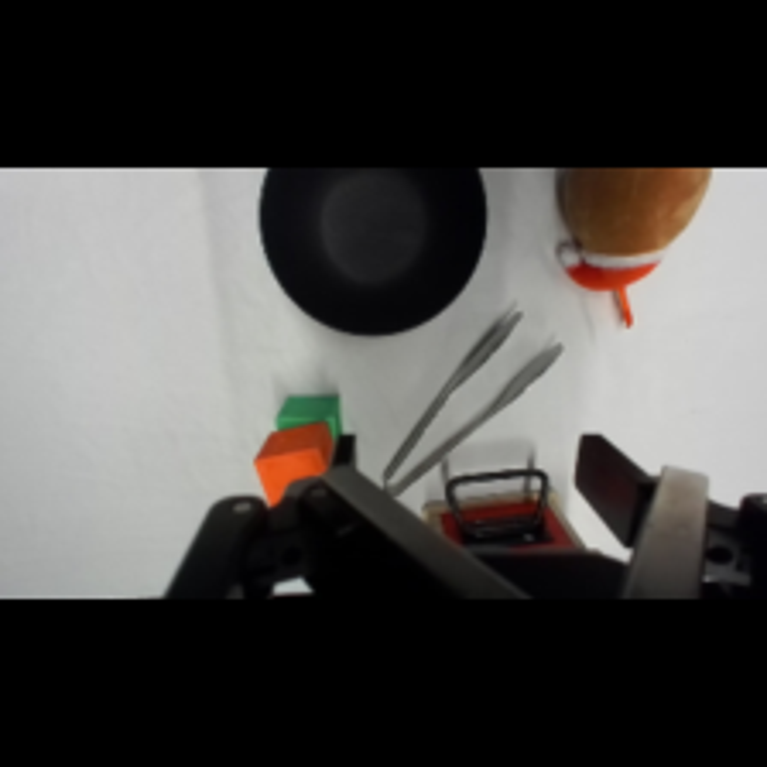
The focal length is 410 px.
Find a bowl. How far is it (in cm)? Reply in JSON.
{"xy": [374, 244], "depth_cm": 37.4}
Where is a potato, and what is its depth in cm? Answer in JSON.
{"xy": [631, 210], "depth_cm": 30.1}
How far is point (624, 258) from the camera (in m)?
0.327
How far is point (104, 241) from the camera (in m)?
0.372
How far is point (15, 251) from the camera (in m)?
0.374
